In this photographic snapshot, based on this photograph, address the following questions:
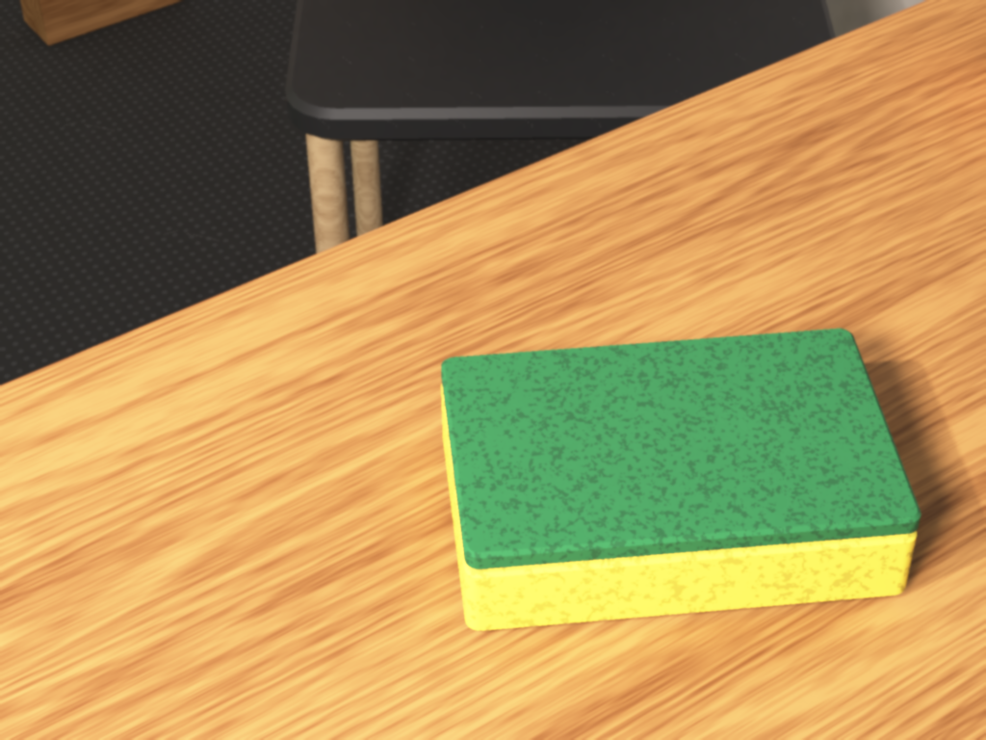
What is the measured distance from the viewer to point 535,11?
1.527 meters

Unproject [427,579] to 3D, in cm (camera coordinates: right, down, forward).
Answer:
(-1.7, 5.3, 47.3)

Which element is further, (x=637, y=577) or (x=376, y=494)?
(x=376, y=494)

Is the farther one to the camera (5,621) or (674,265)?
(674,265)

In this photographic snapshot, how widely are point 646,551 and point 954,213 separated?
0.200 metres

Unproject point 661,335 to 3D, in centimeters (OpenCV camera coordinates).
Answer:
(4.9, -1.0, 54.3)

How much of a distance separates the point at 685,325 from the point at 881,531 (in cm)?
11.6

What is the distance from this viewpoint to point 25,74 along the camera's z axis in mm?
2299

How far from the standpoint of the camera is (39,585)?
47.2 centimetres

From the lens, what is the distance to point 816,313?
1.803ft

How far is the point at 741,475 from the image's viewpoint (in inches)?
18.07

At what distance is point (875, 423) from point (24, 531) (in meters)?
0.222

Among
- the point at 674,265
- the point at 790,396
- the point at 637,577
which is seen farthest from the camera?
the point at 674,265

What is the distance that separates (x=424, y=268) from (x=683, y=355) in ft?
0.349

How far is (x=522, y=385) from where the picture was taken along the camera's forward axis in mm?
484

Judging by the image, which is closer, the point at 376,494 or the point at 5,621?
the point at 5,621

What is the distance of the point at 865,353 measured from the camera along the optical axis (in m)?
0.536

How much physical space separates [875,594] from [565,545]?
83 mm

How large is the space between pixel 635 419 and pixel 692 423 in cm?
1.5

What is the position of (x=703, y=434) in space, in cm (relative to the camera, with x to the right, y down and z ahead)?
(5.3, 1.6, 47.0)

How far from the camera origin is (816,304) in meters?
0.553

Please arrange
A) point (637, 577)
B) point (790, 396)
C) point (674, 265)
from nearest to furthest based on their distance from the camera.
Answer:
point (637, 577) < point (790, 396) < point (674, 265)

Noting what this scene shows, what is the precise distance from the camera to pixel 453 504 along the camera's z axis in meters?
0.480
